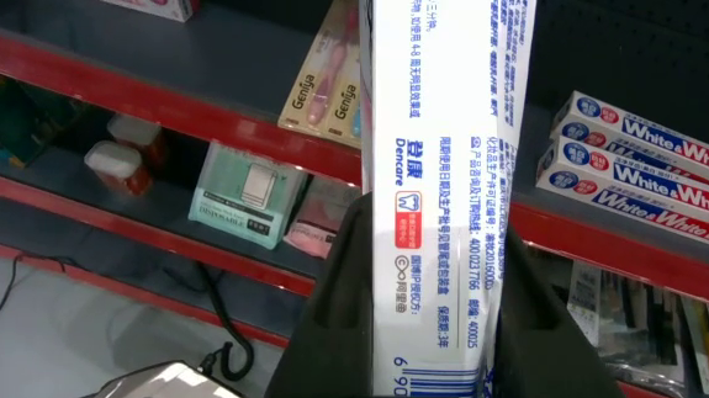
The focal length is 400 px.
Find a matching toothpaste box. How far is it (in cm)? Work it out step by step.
Pixel: (681, 205)
Opposite edges: (647, 222), (664, 170)
Apparent size = sqrt((664 - 647)**2 + (222 - 170)**2) = 55 px
Real size ~ 5.1 cm
Distance from the camera = focal length * real size / apparent size = 400 * 5.1 / 55 = 37.1 cm
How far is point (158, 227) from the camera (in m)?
0.770
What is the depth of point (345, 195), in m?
0.813
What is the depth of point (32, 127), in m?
0.755
